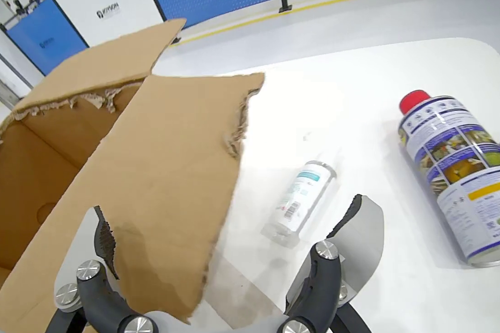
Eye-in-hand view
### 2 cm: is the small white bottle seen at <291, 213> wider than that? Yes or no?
Yes.

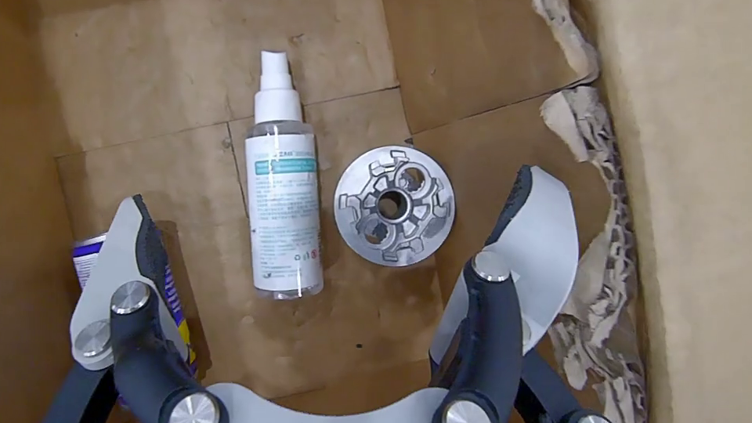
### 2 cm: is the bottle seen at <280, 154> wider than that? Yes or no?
Yes.

